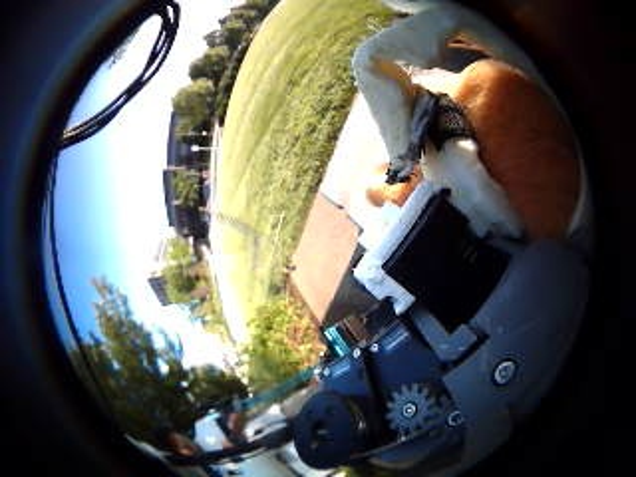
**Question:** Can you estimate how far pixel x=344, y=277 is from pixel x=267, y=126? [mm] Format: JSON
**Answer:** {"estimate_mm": 2750}

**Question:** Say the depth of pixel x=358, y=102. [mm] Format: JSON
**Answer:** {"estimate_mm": 416}

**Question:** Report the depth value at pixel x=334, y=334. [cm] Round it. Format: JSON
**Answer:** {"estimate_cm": 41}

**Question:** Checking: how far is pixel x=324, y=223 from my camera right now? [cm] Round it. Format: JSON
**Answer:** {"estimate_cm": 145}

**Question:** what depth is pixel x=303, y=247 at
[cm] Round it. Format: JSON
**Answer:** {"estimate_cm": 180}

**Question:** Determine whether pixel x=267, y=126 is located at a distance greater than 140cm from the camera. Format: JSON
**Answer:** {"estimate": true}

